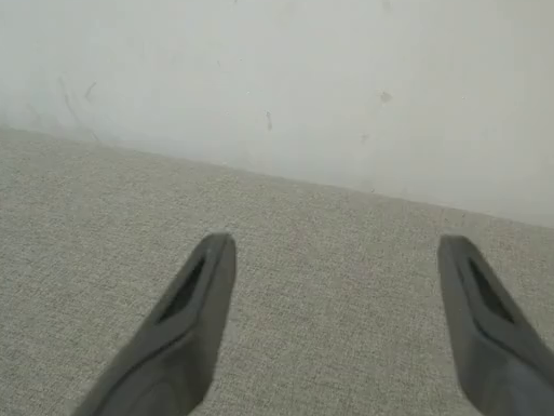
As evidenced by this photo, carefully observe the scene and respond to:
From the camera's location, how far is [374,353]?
11.08 inches

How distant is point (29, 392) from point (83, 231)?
13.3 centimetres

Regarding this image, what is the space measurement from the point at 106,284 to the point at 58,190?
0.13m

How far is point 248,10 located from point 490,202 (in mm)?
310

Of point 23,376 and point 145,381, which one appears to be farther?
point 23,376

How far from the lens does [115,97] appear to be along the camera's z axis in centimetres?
64.4

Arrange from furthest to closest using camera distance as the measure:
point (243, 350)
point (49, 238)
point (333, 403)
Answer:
point (49, 238) → point (243, 350) → point (333, 403)

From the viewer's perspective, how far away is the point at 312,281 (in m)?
0.33

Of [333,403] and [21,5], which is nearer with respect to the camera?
[333,403]

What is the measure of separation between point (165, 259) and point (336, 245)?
0.369 ft

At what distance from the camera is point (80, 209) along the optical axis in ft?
1.33

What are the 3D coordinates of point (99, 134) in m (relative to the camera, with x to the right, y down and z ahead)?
(-0.217, -0.091, 0.684)

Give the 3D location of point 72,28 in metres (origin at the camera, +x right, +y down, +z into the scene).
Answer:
(-0.226, -0.200, 0.612)

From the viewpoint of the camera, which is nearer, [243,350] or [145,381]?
[145,381]

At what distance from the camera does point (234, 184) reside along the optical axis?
0.45m

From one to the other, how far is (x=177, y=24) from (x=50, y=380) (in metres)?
0.40

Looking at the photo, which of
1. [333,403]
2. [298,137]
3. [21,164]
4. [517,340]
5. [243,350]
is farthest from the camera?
[298,137]

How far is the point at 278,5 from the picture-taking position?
50.5cm

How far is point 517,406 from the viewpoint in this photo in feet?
0.23

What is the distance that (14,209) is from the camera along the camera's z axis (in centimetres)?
40.3

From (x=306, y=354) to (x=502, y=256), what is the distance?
0.557 feet

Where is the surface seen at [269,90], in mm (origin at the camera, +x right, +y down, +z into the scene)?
(-8, -123, 559)

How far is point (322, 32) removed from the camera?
0.50 metres
